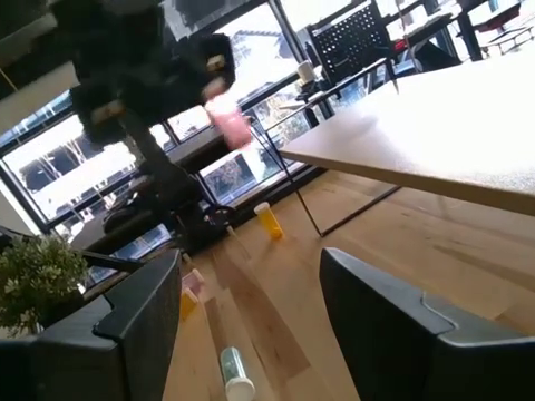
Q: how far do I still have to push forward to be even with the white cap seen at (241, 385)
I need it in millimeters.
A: 153
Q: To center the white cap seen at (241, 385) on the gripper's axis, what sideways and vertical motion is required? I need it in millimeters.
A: right by 6 and down by 219
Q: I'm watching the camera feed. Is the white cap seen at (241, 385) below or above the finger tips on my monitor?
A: below
